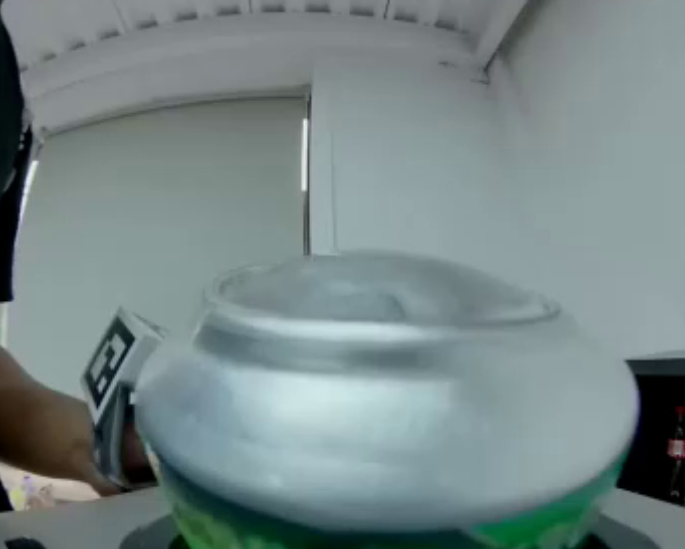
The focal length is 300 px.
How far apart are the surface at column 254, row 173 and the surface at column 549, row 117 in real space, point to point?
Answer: approximately 1.43 metres
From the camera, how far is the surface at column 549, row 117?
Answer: approximately 1.19 metres
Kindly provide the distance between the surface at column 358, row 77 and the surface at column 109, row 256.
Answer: approximately 1.53 metres
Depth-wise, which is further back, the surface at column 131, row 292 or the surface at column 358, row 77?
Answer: the surface at column 358, row 77
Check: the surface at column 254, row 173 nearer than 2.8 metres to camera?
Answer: yes
